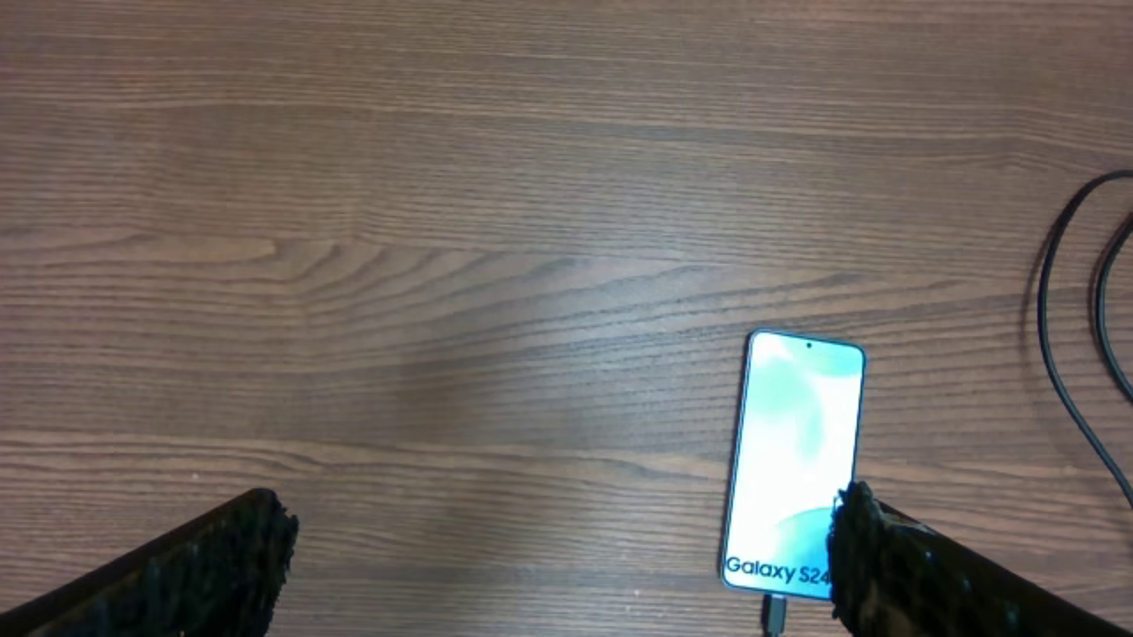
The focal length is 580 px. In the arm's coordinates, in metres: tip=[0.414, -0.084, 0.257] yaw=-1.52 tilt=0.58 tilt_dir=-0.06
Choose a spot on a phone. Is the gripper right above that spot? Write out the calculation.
Phone: at (804, 372)
Spot straight below the gripper: (534, 426)
Error right in the picture ≈ 0.168 m
Error up in the picture ≈ 0.036 m
Picture right, in the arm's axes = (cos(yaw), sin(yaw)) = (cos(-1.52), sin(-1.52)) = (0.051, -0.999)
Picture up, in the arm's axes = (-sin(yaw), cos(yaw)) = (0.999, 0.051)
Move = error right × picture right + error up × picture up = 0.168 × (0.051, -0.999) + 0.036 × (0.999, 0.051) = (0.045, -0.166) m
Goal = tip + move = (0.414, -0.084) + (0.045, -0.166) = (0.459, -0.250) m
Length of the move = √(0.045² + (-0.166)²) = 0.172 m
Lined up (within 0.02 m)? 0.172 ≥ 0.02, so no
